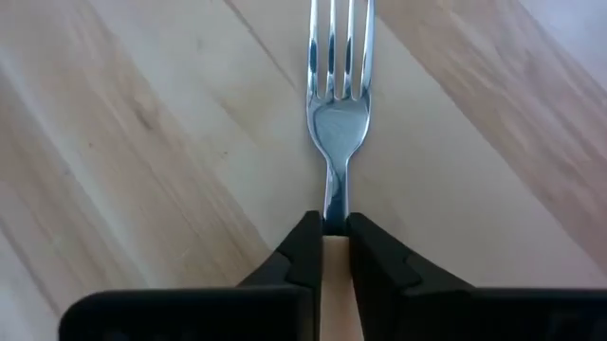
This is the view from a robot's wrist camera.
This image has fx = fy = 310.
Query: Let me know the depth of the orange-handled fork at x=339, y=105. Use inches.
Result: 4.0 inches
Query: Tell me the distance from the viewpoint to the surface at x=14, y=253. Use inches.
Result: 4.1 inches
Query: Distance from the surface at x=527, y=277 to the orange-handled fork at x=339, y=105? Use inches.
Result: 3.2 inches
